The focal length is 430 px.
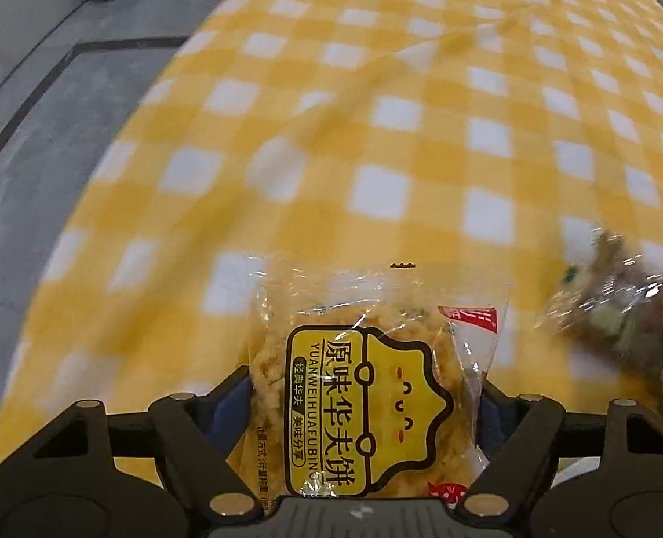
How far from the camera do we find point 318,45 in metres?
0.268

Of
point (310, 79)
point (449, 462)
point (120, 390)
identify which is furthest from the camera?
point (310, 79)

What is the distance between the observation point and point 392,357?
5.06 inches

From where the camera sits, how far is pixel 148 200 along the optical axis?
0.651 ft

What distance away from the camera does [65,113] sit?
820 mm

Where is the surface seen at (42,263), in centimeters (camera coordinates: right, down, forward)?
(-50.7, -1.2, 63.3)

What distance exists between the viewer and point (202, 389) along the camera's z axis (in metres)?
0.155

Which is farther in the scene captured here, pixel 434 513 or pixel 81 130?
pixel 81 130

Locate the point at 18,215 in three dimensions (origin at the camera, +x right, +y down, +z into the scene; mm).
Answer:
(-616, -106, 680)

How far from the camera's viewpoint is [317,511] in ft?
0.194

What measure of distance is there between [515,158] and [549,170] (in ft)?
0.071

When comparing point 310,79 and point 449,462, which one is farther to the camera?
point 310,79

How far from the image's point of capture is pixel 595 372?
0.528 ft

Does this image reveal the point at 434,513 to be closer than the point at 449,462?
Yes

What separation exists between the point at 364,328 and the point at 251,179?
4.12 inches

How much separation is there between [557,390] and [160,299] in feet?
0.557

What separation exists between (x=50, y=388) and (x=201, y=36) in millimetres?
255

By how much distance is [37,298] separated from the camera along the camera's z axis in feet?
0.560

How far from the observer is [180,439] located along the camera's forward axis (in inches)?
3.07

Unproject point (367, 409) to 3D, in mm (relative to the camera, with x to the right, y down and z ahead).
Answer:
(10, 41, 122)

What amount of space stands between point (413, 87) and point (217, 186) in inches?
5.32

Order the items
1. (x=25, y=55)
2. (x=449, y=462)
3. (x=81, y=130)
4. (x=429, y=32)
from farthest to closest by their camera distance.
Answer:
1. (x=25, y=55)
2. (x=81, y=130)
3. (x=429, y=32)
4. (x=449, y=462)

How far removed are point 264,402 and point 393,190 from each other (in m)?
0.122
